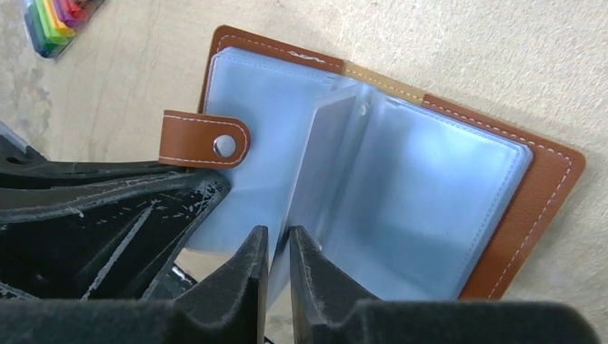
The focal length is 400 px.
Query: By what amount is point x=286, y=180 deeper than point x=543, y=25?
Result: 3.7 cm
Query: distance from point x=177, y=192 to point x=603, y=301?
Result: 16.3 cm
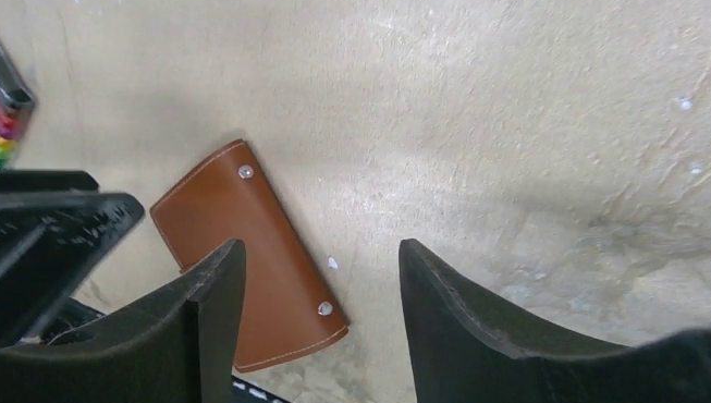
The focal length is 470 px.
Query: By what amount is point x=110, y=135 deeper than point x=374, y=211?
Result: 7.9 cm
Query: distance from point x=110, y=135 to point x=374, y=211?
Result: 18.2 cm
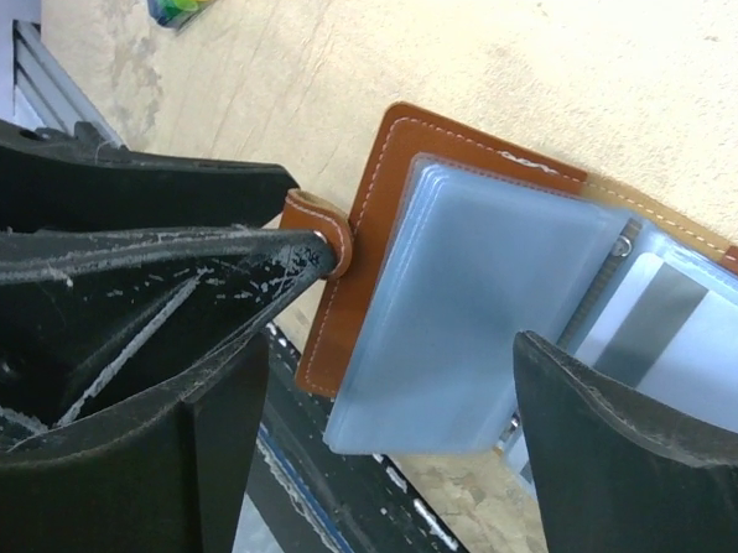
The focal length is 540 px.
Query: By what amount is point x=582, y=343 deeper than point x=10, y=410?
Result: 2.9 cm
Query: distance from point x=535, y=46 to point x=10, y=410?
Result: 17.1 cm
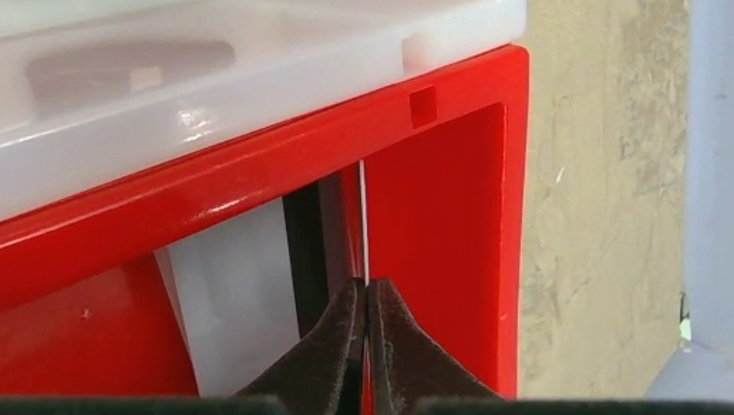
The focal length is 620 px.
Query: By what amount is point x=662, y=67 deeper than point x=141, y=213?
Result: 27.7 cm
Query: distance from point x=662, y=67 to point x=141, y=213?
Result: 35.4 cm
